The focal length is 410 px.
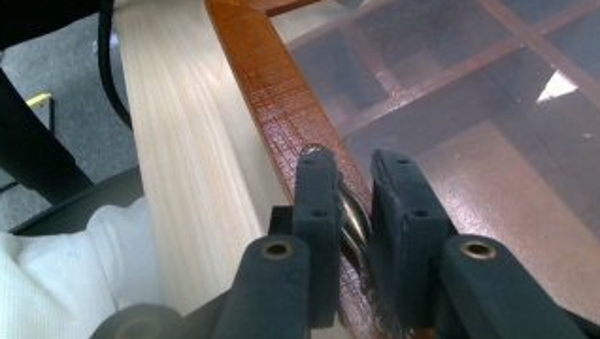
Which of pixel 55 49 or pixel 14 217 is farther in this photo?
pixel 55 49

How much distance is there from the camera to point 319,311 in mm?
83

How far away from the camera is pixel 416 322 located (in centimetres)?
8.3

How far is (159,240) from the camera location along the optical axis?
9.71 inches

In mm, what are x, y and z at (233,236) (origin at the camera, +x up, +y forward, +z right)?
(-38, 234, -38)

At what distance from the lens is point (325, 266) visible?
0.080m

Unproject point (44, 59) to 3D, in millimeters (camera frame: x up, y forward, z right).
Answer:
(438, 1645, -1012)

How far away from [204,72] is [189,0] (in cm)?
9.3

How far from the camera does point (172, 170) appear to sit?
270 mm

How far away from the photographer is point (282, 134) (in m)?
0.166

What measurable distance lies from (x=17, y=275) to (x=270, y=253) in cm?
31.7

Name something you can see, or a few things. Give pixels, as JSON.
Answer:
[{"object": "small metal clasp", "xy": [351, 217]}]

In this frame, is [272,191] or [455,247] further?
[272,191]

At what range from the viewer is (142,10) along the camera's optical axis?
368mm

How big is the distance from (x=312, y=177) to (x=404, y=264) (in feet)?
0.093

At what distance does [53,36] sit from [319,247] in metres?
2.005

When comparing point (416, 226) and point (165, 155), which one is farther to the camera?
point (165, 155)

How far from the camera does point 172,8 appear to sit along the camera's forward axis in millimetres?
357
